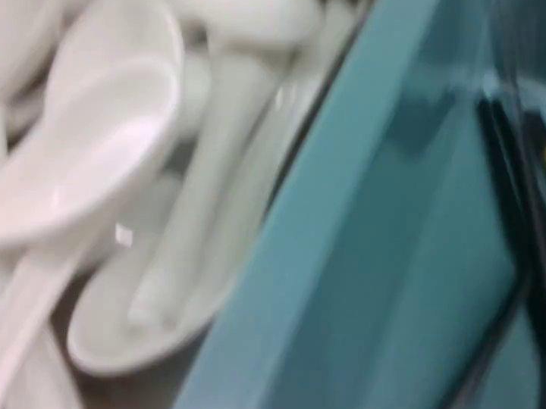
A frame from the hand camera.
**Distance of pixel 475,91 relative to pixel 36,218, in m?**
Looks like 0.176 m.

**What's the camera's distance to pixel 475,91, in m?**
Depth: 0.282 m.

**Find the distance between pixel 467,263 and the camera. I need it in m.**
0.254 m from the camera.

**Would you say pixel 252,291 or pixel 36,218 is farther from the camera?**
The farther one is pixel 36,218.

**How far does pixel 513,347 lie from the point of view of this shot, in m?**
The depth is 0.235 m.

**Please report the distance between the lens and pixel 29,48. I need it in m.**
Roughly 0.263 m from the viewpoint.

